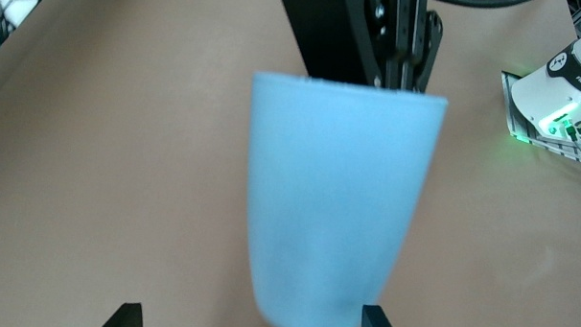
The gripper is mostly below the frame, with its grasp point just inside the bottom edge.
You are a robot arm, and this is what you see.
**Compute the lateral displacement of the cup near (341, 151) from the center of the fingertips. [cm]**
4 to the right

